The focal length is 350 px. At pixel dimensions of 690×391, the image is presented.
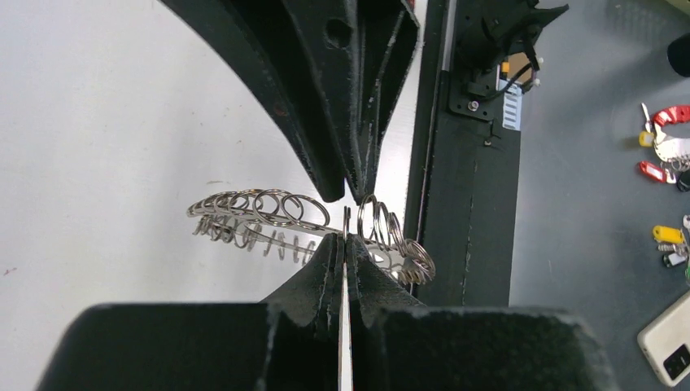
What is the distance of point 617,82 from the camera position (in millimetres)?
555

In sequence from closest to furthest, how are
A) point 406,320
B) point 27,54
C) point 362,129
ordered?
point 406,320
point 362,129
point 27,54

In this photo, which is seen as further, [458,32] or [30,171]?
[458,32]

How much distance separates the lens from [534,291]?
1.536 ft

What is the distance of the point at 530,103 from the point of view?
0.52 metres

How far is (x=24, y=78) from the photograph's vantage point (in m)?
0.38

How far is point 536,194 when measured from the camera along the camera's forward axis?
49.2cm

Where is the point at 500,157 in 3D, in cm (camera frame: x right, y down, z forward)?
(20.9, -5.6, 48.8)

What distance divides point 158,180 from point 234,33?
336 mm

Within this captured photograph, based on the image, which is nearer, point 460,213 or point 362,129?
point 362,129

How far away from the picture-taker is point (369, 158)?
15.6 cm

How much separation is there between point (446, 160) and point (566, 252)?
8.47 inches

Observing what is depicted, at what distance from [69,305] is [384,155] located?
382mm

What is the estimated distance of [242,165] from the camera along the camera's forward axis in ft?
1.36

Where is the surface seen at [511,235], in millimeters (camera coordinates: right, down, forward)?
(218, 50, 474)

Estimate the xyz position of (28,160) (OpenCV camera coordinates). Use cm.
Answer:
(-34.1, -4.0, 37.0)

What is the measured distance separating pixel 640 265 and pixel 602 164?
0.16 meters

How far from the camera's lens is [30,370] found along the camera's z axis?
0.34m

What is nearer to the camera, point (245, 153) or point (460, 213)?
point (245, 153)

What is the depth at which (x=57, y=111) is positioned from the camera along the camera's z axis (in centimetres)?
38.3

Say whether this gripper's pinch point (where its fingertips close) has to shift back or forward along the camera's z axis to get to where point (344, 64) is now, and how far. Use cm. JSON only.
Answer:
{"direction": "back", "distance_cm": 3.9}

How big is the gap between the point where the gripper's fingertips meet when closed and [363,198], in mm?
21

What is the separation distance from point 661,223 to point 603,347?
0.712 ft

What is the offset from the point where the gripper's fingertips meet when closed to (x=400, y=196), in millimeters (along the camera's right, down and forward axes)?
(66, -20, 300)

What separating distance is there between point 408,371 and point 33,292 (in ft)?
1.52

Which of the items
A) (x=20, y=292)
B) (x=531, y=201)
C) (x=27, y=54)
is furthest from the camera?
(x=531, y=201)

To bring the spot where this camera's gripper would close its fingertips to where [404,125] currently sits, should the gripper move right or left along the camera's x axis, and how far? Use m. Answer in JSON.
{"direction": "right", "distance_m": 0.074}
